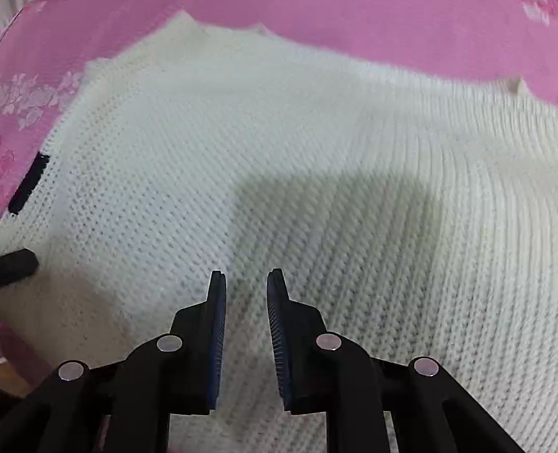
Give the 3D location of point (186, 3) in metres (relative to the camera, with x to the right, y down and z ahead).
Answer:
(-0.097, -0.250, 0.286)

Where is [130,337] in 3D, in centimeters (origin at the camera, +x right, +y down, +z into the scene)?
(-7.5, 5.8, 14.6)

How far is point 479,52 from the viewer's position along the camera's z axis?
213mm

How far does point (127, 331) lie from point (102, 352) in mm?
22

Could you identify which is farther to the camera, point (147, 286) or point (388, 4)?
point (388, 4)

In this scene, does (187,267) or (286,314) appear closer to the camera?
(286,314)

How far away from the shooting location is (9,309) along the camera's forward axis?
0.534ft

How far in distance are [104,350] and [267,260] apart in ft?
0.333

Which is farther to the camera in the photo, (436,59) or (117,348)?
(436,59)

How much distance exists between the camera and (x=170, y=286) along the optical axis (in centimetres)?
15.2

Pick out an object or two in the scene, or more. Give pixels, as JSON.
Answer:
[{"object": "sweater", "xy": [345, 166]}]

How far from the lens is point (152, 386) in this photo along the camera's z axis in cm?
6.3

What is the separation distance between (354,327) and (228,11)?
0.999ft

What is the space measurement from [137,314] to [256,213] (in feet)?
0.265

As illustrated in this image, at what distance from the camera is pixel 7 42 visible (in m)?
0.376

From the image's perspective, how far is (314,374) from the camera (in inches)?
2.98

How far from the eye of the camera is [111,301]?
6.05 inches

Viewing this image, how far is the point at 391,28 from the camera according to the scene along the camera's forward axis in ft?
0.765
